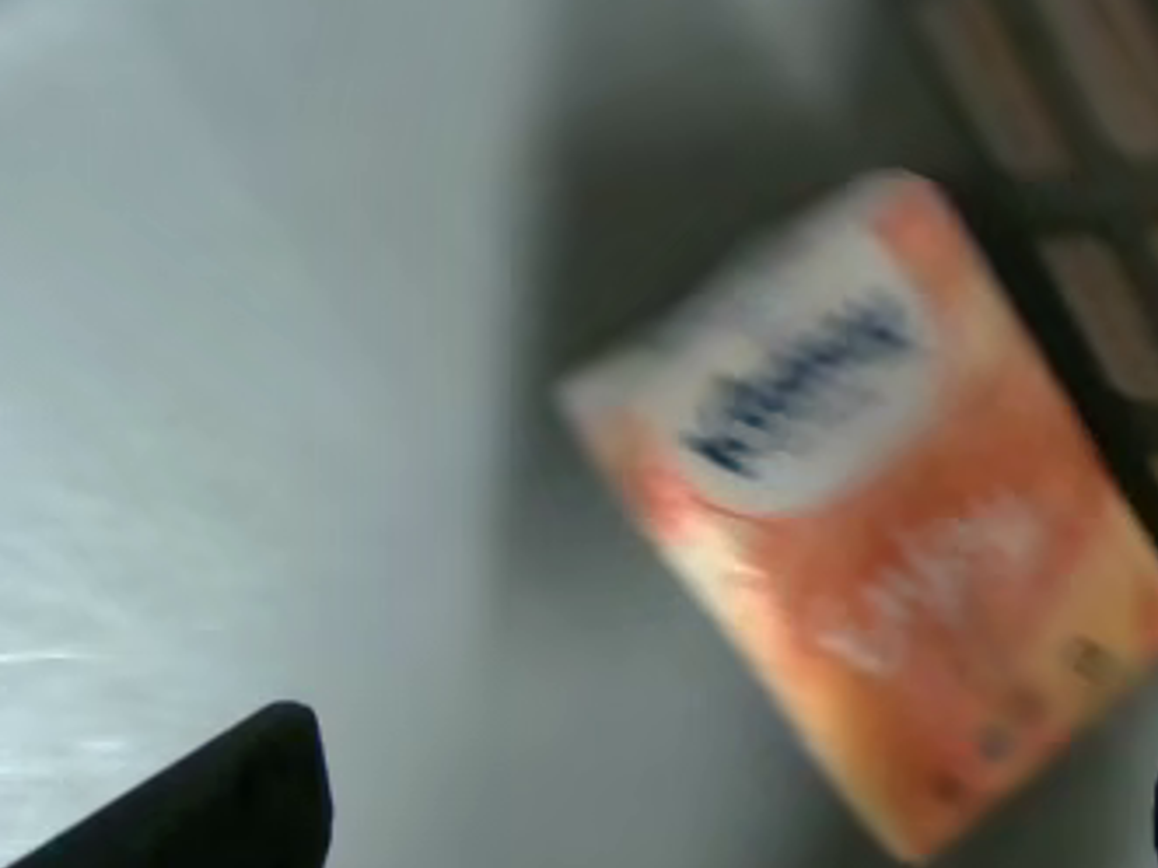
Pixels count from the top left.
1. Can you tell how far the packet is from the camera?
Around 14.2 cm.
2. What's the biggest dimension of the packet?
Around 7.9 cm.
3. how wide the packet is?
Around 5.2 cm.
